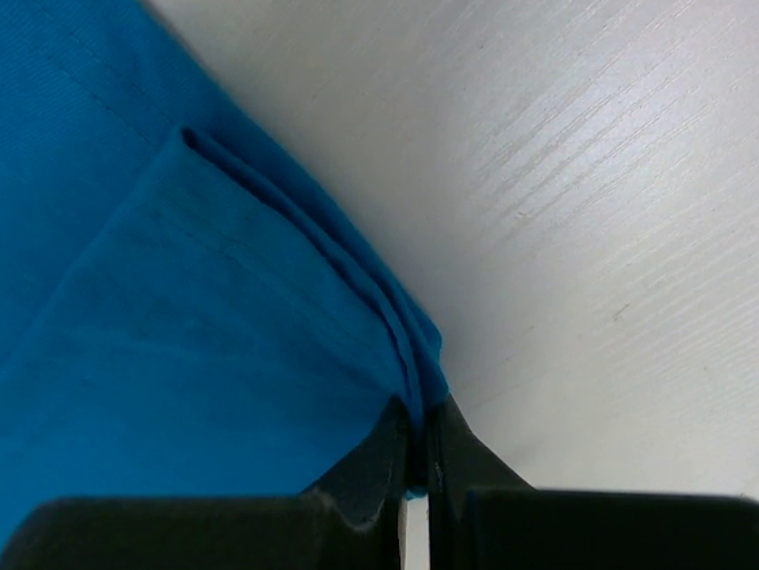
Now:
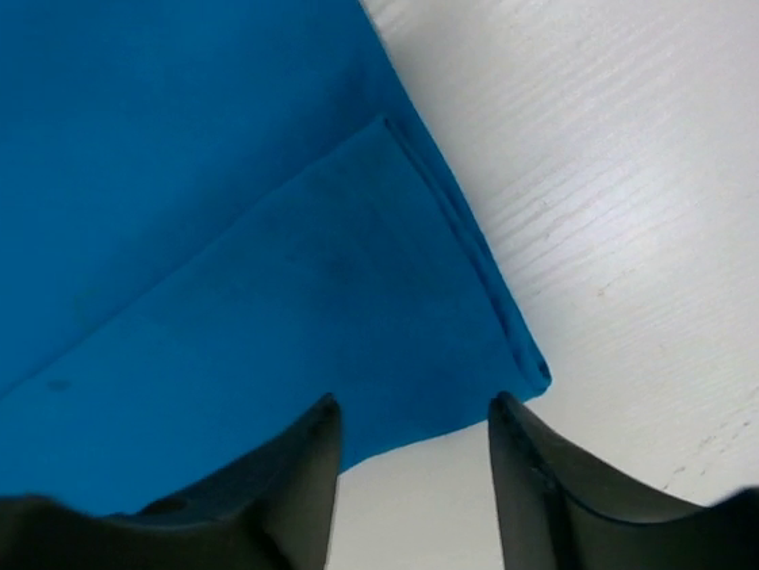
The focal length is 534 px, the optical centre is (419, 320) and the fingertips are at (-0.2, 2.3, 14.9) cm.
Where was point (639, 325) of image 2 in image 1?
[676, 347]
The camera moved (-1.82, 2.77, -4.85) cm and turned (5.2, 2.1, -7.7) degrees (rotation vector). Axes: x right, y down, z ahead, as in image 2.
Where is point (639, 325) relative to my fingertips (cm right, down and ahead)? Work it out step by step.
Same point in image 1: (676, 347)
Lens distortion: small
With the camera's turn undone = (676, 347) rotated by (-5.2, -2.1, 7.7) degrees = (646, 428)
Disparity in y = 428 - 325 = 103 px
Pixels from centre = 428 - 320 = 108 px
Depth = (focal length × move down - pixels from centre × move ahead) / disparity = (534 × 2.77 - 108 × (-4.85)) / 103 = (1479.18 - (-523.8)) / 103 = 2002.98 / 103 = 19.4 cm
Right of the camera = (x - centre x) × depth / focal length = (639 - 419) × 19.4 / 534 = 8.0 cm
Down from the camera = (y - centre y) × depth / focal length = (325 - 320) × 19.4 / 534 = 0.2 cm
From the fingertips = (right, down, depth) - fingertips = (8.0, 0.2, 19.4) - (-0.2, 2.3, 14.9) = (8.2, -2.1, 4.5) cm
Would the fingertips close on that exact spot? no
